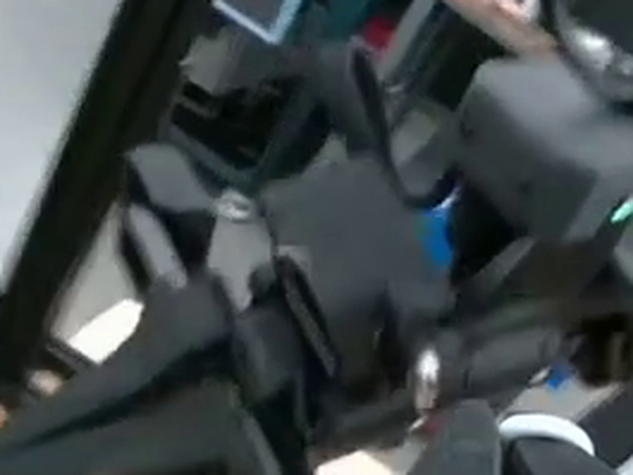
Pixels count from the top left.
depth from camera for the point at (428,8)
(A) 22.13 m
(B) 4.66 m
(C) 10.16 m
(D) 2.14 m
D
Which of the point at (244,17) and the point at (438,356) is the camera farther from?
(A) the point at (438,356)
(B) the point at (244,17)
B
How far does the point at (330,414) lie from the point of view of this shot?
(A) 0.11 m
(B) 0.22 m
B
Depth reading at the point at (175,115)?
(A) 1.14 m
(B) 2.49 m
B
